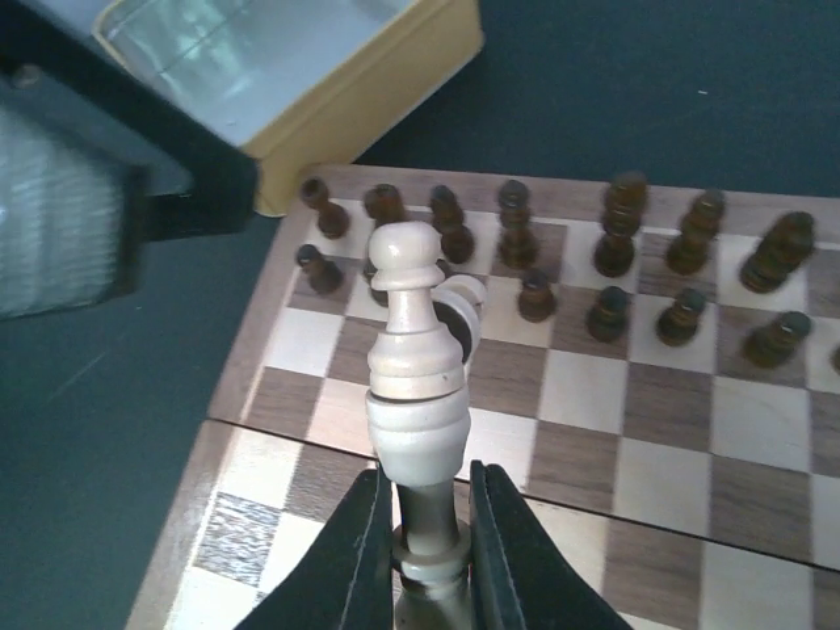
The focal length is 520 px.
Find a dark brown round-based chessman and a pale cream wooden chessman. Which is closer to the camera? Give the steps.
Dark brown round-based chessman: at (334, 219), depth ≈ 24.6 cm
Pale cream wooden chessman: at (418, 394), depth ≈ 8.0 cm
Comparison: 8.0 < 24.6
Closer: pale cream wooden chessman
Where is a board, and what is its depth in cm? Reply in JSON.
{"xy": [684, 462], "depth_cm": 18.2}
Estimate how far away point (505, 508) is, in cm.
7.3
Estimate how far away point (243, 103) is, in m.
0.347
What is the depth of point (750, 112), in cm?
26.0
